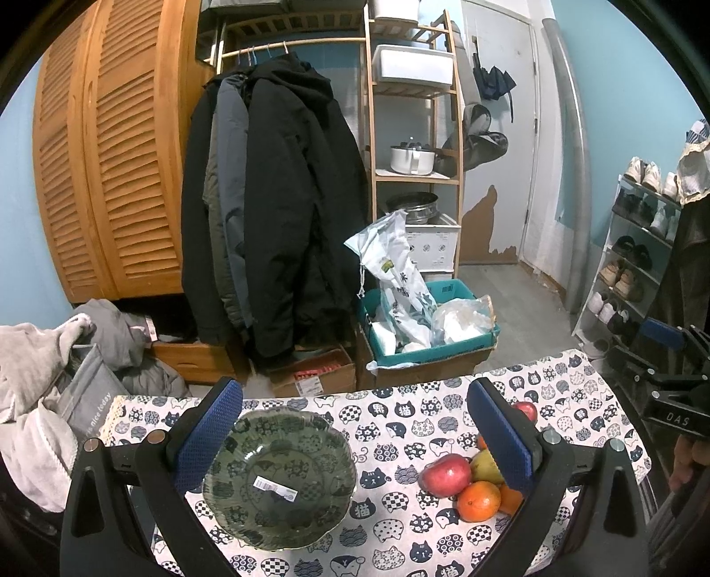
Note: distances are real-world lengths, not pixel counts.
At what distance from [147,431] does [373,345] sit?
0.566 m

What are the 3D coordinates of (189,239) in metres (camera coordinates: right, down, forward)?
(-0.398, -0.145, 0.568)

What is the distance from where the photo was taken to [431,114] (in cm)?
88.9

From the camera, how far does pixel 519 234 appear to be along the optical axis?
1.729m

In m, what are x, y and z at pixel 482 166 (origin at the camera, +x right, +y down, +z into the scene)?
(0.825, -0.849, 1.453)

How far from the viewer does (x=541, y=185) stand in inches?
56.94

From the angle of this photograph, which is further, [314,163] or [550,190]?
[550,190]

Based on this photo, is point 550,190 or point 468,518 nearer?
point 468,518

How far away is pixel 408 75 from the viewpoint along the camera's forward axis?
0.560 m

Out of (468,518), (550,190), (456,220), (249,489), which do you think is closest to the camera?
(468,518)

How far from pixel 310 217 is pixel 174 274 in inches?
17.60

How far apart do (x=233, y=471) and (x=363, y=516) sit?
229 millimetres

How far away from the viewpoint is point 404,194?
100.3 centimetres

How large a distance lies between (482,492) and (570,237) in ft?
5.844

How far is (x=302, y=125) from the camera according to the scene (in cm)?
53.2

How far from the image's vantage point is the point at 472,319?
685 millimetres

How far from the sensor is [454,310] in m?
0.687
